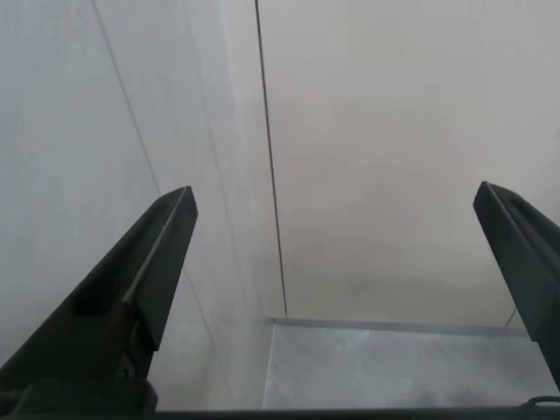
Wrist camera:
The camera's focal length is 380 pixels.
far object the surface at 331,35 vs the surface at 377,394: The surface at 377,394
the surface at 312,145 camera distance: 43.7 cm
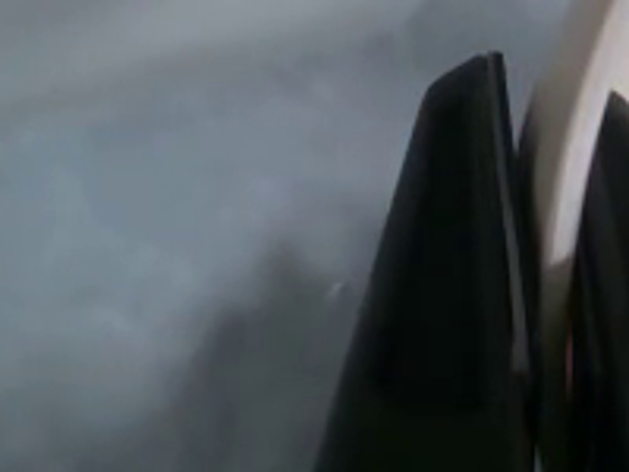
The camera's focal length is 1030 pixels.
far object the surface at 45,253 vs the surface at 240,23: The surface at 45,253
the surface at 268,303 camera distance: 80.8 cm
